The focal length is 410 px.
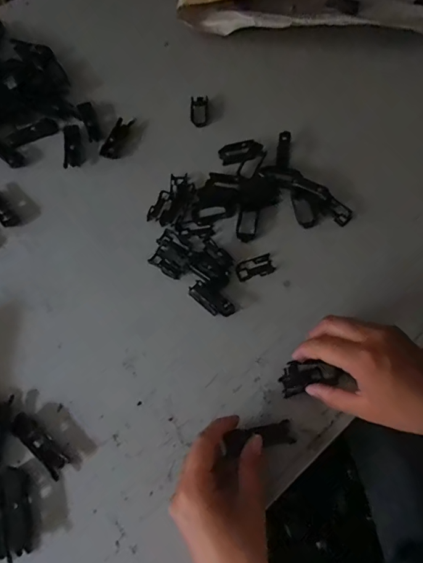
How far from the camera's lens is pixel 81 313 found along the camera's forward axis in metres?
0.423

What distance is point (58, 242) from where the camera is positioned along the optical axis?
0.456 m

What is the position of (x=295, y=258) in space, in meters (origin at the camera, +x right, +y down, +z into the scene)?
(0.091, -0.025, 0.447)

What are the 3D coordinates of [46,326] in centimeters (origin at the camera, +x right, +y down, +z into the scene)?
(-16.6, 4.6, 41.8)

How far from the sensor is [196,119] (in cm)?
54.0

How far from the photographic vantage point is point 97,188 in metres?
0.490

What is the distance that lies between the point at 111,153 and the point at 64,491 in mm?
372

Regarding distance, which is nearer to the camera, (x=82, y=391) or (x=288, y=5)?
(x=82, y=391)

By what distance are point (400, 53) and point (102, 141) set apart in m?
0.427

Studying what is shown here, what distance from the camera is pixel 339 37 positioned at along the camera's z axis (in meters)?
0.573

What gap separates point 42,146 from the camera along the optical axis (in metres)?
0.526

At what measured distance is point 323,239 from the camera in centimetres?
45.8

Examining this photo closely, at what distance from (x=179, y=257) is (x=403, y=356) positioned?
241mm

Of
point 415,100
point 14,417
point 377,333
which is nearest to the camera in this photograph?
point 377,333

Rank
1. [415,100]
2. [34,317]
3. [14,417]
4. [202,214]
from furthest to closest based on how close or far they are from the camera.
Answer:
[415,100] → [202,214] → [34,317] → [14,417]

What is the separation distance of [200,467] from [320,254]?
0.842 ft

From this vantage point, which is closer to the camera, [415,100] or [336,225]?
[336,225]

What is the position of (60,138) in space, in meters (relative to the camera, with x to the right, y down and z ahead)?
(-0.193, -0.183, 0.528)

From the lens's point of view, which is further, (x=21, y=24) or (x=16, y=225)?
(x=21, y=24)

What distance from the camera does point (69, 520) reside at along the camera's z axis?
34.7 cm

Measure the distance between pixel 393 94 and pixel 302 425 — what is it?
0.496m

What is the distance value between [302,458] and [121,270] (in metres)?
0.255

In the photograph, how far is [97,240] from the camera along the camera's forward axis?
45.7 centimetres
